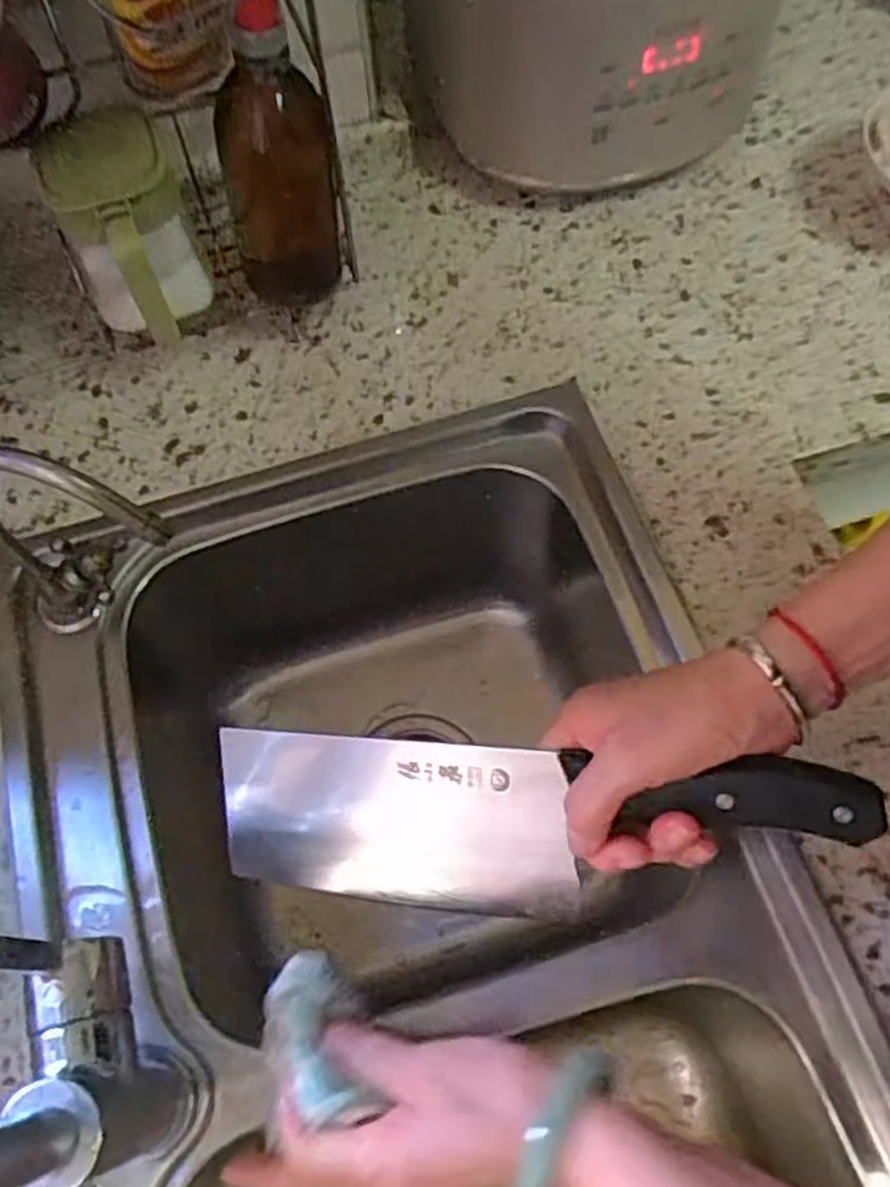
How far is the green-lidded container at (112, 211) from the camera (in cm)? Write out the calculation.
Edges: (74, 118), (179, 340)
Actual size ≈ 14.9 cm
Apparent size = √((179 - 74)² + (340 - 118)²) = 246 px
Focal length ≈ 860 px
Depth = focal length · actual size / apparent size = 860 · 14.9 / 246 = 52.1 cm
